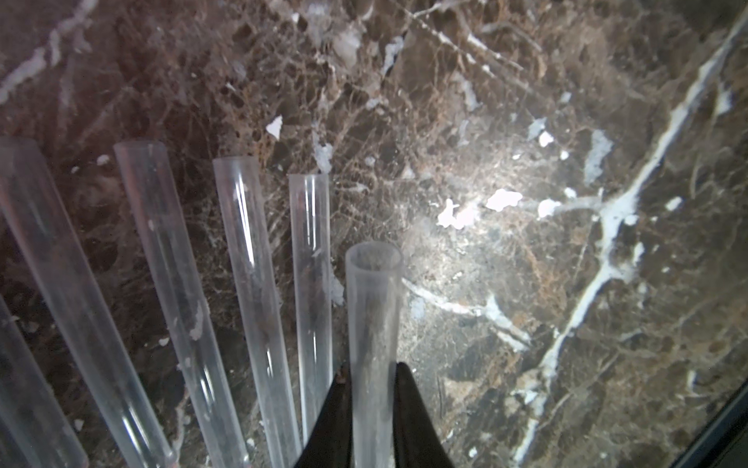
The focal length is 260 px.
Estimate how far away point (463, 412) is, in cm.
13.0
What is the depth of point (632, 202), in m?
0.11
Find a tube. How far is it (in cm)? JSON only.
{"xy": [141, 156], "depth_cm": 10.6}
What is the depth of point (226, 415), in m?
0.13
